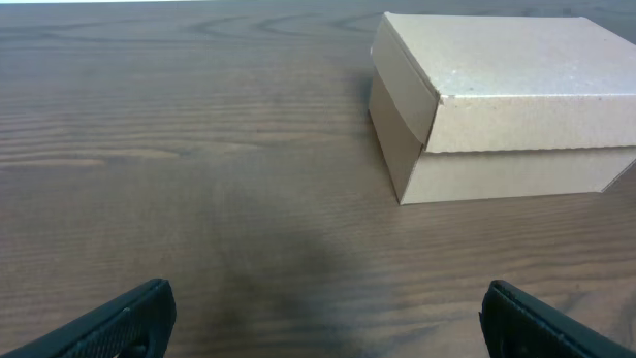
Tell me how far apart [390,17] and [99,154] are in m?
0.28

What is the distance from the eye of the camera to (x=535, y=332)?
2.78 inches

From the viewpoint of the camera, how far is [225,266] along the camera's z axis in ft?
0.76

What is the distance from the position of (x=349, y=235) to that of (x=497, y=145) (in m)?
0.12

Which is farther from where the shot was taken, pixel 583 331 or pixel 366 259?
pixel 366 259

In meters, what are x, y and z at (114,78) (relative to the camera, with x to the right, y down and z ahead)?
(-0.226, -0.111, 0.375)

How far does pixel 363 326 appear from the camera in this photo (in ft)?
0.69

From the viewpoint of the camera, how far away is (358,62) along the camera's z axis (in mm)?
424

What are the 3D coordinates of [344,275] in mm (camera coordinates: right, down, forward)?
(18, 67, 232)

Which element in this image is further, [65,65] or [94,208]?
[65,65]

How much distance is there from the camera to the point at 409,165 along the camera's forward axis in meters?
0.25

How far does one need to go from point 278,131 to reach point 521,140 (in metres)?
0.21

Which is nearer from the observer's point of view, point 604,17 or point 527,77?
point 527,77

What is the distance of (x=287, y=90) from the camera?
37.6 cm

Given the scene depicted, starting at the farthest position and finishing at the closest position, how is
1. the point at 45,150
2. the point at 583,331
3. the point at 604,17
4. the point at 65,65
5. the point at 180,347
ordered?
the point at 604,17 > the point at 65,65 > the point at 45,150 > the point at 180,347 > the point at 583,331

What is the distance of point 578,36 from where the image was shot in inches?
10.55

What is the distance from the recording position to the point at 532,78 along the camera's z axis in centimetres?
21.2

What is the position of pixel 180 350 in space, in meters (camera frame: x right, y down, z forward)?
(-0.081, 0.101, 0.196)

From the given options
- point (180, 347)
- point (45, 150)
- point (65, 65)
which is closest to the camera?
point (180, 347)

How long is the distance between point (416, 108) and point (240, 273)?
0.536 ft

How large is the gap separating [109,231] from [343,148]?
20.1 centimetres

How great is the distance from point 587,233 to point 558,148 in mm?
93

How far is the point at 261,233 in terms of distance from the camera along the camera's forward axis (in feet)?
0.82
